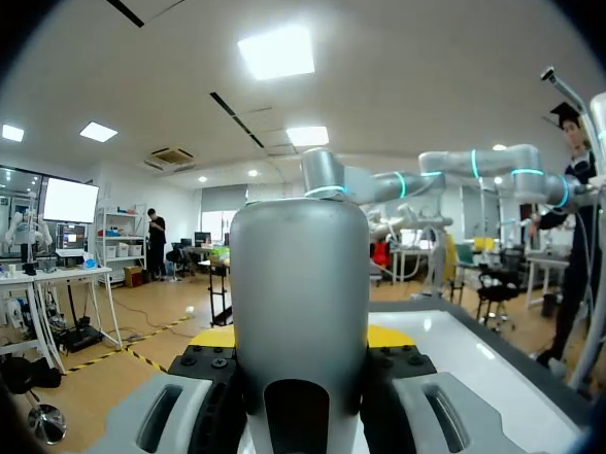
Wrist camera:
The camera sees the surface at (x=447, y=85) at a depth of 5.3 feet.
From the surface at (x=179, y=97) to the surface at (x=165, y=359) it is 8.8 feet.
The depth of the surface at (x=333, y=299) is 0.2 feet.
